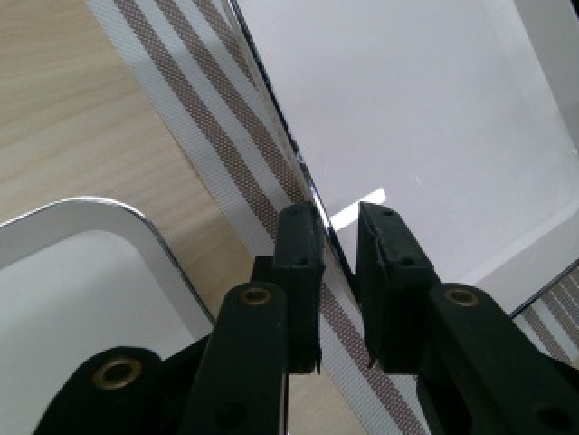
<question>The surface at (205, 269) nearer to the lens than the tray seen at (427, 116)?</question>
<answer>No.</answer>
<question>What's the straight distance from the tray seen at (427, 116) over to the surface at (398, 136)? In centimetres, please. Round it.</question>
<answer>2 centimetres.</answer>
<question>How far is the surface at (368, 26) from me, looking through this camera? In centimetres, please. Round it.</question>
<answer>15 centimetres.</answer>
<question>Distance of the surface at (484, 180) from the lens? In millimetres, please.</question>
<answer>165 millimetres.</answer>
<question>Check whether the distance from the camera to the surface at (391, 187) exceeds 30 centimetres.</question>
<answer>No.</answer>
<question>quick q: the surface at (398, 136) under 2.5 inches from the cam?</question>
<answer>No.</answer>
